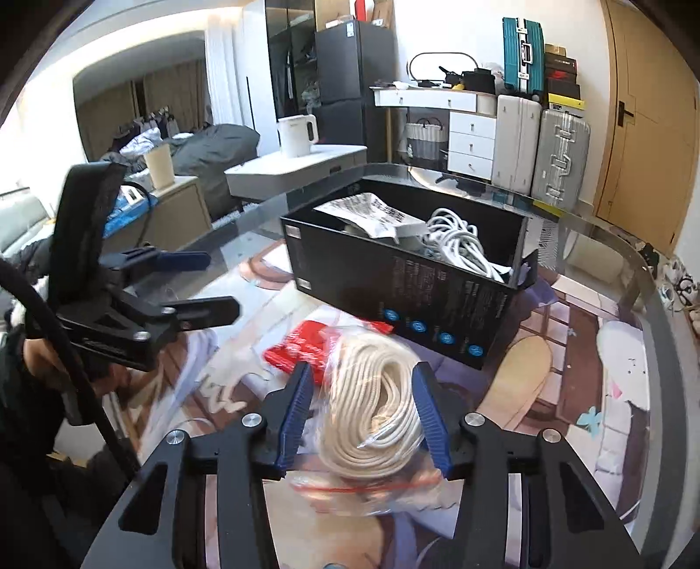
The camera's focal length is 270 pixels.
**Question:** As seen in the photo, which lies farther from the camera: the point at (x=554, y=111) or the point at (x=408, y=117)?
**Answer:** point at (x=408, y=117)

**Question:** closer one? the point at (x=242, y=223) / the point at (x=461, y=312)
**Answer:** point at (x=461, y=312)

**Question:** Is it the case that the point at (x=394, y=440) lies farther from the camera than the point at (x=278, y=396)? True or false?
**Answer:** true

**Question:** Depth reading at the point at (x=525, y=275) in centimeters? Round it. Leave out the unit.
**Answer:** 17

